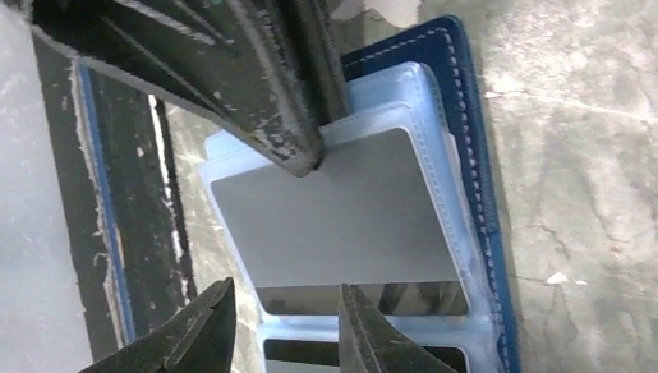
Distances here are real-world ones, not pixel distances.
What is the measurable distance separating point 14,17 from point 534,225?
34.3 centimetres

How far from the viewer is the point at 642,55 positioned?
0.122 metres

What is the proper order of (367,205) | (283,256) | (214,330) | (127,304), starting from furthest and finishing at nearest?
1. (127,304)
2. (283,256)
3. (367,205)
4. (214,330)

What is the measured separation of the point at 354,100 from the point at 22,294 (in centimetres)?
36.8

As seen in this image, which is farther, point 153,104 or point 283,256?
point 153,104

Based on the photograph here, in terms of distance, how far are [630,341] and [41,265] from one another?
14.31 inches

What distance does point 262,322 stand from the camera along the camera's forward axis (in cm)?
20.0

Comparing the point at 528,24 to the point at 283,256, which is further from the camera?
the point at 283,256

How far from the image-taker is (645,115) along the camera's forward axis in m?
0.123

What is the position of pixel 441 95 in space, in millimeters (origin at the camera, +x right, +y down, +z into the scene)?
(29, -24, 150)

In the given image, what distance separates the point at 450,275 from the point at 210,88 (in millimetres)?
79

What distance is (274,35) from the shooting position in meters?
0.127

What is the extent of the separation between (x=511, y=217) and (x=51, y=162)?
288 millimetres

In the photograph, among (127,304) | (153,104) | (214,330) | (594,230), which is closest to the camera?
(214,330)

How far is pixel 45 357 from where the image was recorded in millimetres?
393

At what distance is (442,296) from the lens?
149mm

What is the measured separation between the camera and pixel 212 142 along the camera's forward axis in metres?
0.196

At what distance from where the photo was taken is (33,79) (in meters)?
0.337

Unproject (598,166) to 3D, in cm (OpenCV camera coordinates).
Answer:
(6.2, -0.4, 13.0)

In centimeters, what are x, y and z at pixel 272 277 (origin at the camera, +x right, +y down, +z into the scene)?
(-2.0, 3.2, 19.0)

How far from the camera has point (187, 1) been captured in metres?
0.131

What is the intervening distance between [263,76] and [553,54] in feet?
0.224

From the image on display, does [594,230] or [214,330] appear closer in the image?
[214,330]
